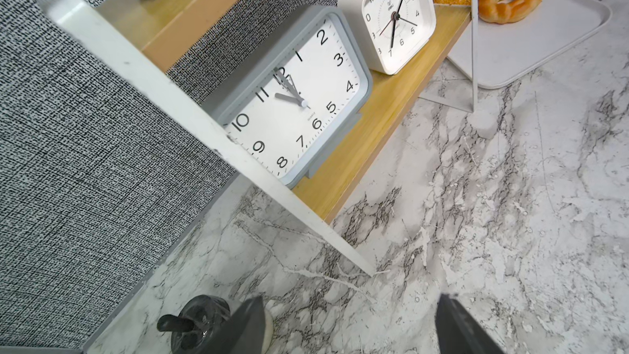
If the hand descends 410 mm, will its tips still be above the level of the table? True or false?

false

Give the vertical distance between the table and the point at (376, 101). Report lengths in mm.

about 159 mm

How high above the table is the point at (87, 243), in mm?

about 91 mm

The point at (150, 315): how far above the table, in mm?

about 0 mm

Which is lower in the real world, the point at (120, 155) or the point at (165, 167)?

the point at (165, 167)

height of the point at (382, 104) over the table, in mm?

about 159 mm

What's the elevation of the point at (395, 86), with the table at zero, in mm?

about 158 mm

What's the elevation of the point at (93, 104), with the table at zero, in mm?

about 226 mm

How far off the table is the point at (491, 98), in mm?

about 0 mm

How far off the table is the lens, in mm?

about 360 mm

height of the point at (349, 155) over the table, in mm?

about 159 mm

